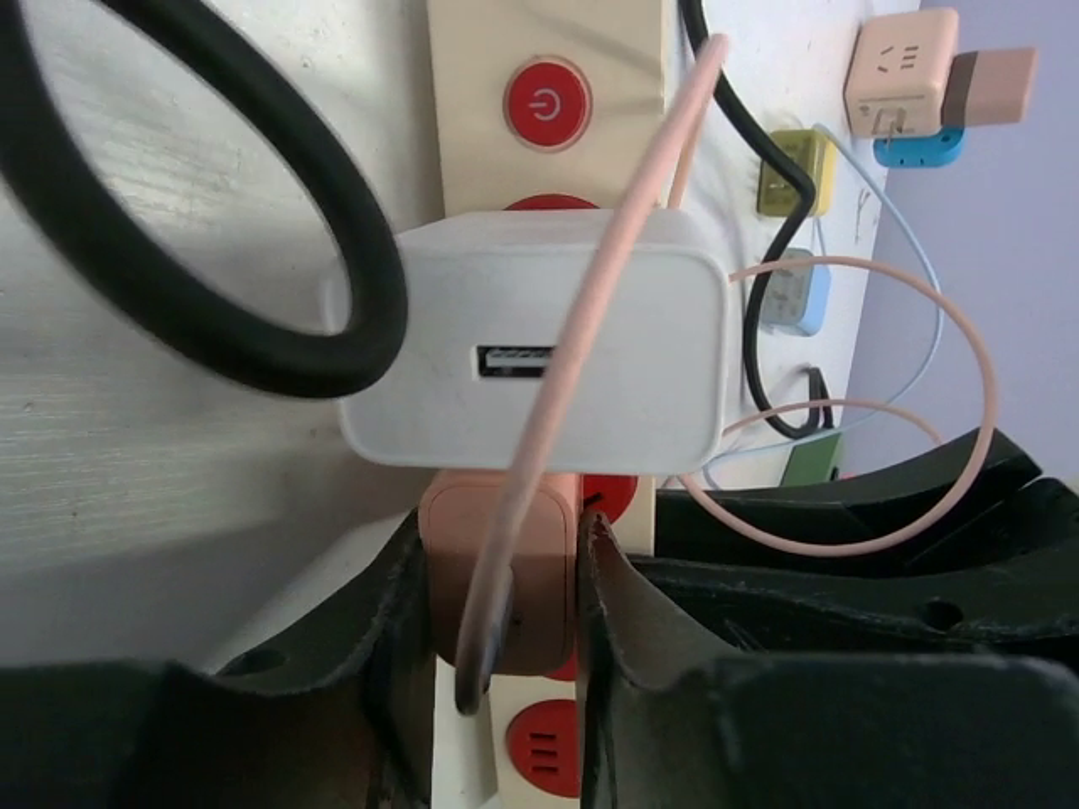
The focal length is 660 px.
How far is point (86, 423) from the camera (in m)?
0.101
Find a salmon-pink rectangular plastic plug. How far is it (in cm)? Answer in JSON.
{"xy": [540, 582], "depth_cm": 11.8}
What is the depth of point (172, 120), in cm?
10.3
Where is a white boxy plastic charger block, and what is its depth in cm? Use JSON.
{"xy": [649, 361], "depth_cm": 9.2}
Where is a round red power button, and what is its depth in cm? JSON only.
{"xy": [543, 103], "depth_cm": 13.0}
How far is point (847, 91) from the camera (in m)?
0.433
